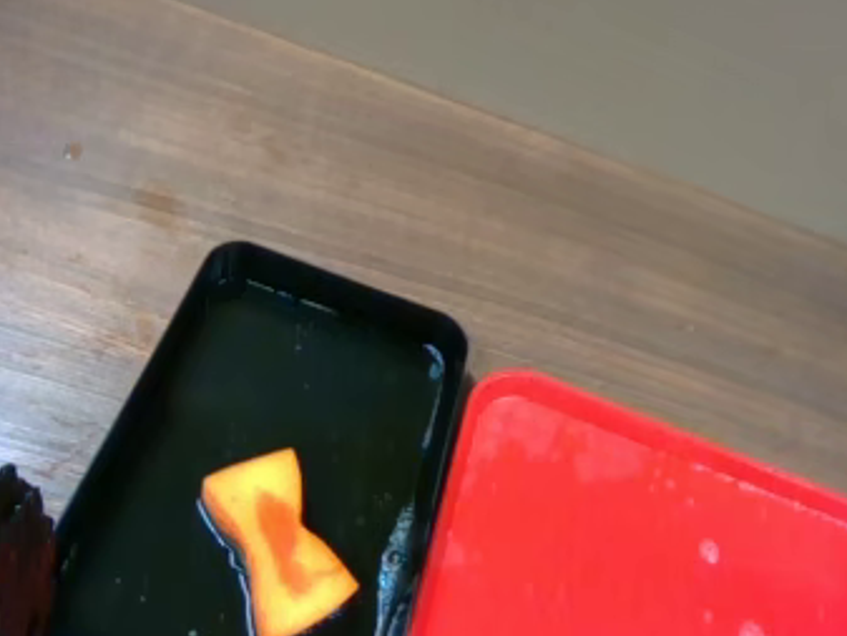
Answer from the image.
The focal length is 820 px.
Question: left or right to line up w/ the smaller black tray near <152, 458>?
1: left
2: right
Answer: 1

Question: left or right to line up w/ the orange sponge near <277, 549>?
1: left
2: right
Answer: 1

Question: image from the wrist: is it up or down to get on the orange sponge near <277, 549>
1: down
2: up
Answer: 1

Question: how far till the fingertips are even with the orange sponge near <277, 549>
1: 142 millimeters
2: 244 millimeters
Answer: 2

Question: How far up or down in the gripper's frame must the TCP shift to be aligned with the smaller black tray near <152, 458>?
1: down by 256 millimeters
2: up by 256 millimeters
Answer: 1

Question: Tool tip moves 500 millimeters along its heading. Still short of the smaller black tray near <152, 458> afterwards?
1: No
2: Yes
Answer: 1

